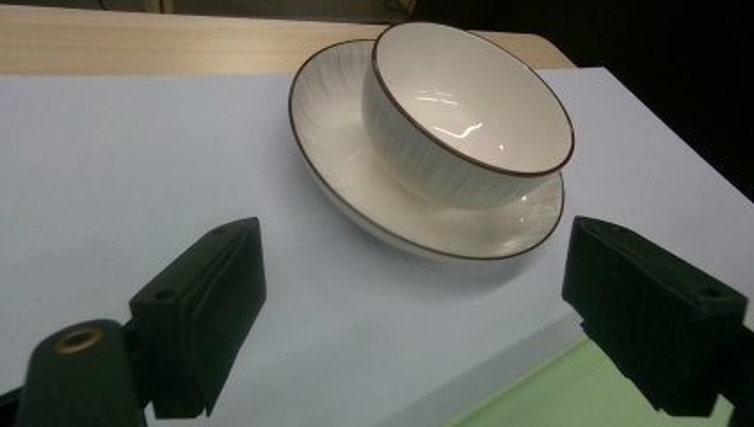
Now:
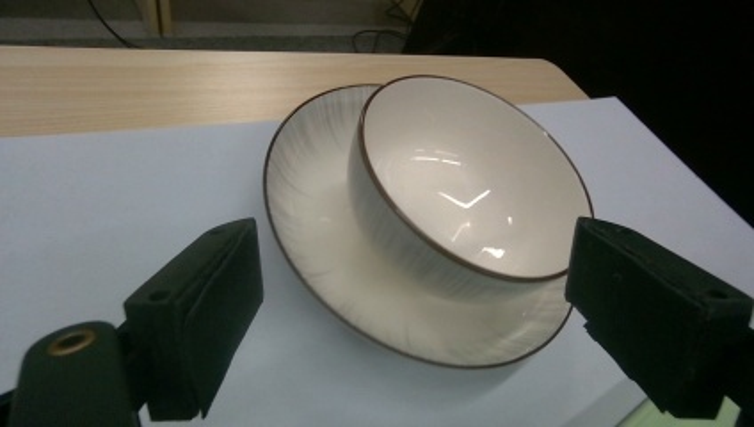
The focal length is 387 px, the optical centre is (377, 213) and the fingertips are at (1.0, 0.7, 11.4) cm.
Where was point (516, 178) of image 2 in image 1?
[506, 113]
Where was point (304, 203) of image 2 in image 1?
[323, 137]
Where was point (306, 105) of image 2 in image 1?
[321, 54]
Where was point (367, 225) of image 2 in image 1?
[379, 143]
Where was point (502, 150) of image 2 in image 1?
[493, 89]
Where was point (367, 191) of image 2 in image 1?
[381, 107]
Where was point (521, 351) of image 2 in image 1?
[519, 249]
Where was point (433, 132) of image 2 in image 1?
[432, 76]
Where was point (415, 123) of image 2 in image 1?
[418, 64]
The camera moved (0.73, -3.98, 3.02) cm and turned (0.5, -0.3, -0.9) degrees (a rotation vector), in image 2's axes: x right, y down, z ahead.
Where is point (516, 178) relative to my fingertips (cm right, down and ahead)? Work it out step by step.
Same point in image 1: (506, 113)
Lens distortion: small
Without the rotation = (506, 113) rotated by (-0.5, 0.3, 0.9) degrees = (509, 118)
Parallax in y = 118 - 178 = -60 px
Pixels from centre = 118 - 213 = -95 px
Depth = (focal length * move down - pixels from centre * move ahead) / parallax = (387 * (-3.98) - (-95) * 3.02) / (-60) = (-1540.26 - (-286.9)) / (-60) = -1253.36 / (-60) = 20.9 cm
Right of the camera = (x - centre x) * depth / focal length = (516 - 377) * 20.9 / 387 = 7.5 cm
Down from the camera = (y - centre y) * depth / focal length = (178 - 213) * 20.9 / 387 = -1.9 cm
From the fingertips = (right, down, depth) - fingertips = (7.5, -1.9, 20.9) - (1.0, 0.7, 11.4) = (6.5, -2.6, 9.5) cm
Between the fingers? no
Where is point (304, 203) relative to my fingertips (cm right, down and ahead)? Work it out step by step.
Same point in image 1: (323, 137)
Lens distortion: small
Without the rotation = (323, 137) rotated by (-0.5, 0.3, 0.9) degrees = (326, 140)
Parallax in y = 140 - 203 = -63 px
Pixels from centre = 140 - 213 = -73 px
Depth = (focal length * move down - pixels from centre * move ahead) / parallax = (387 * (-3.98) - (-73) * 3.02) / (-63) = (-1540.26 - (-220.46)) / (-63) = -1319.8 / (-63) = 20.9 cm
Right of the camera = (x - centre x) * depth / focal length = (304 - 377) * 20.9 / 387 = -3.9 cm
Down from the camera = (y - centre y) * depth / focal length = (203 - 213) * 20.9 / 387 = -0.5 cm
From the fingertips = (right, down, depth) - fingertips = (-3.9, -0.5, 20.9) - (1.0, 0.7, 11.4) = (-4.9, -1.2, 9.5) cm
Between the fingers? no
